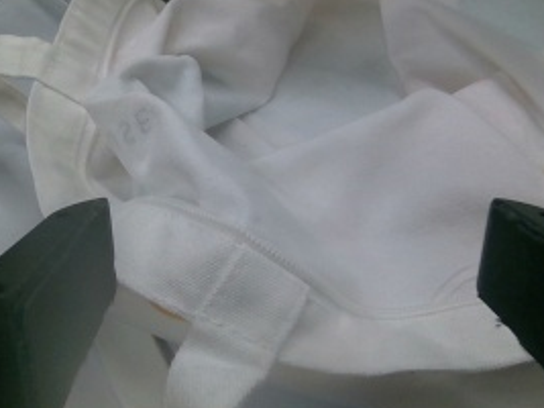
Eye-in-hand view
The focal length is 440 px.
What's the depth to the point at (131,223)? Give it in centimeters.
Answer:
13.8 centimeters from the camera.
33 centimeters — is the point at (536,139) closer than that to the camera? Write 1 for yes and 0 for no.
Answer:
1
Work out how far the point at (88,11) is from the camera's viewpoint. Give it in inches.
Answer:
About 9.5 inches.
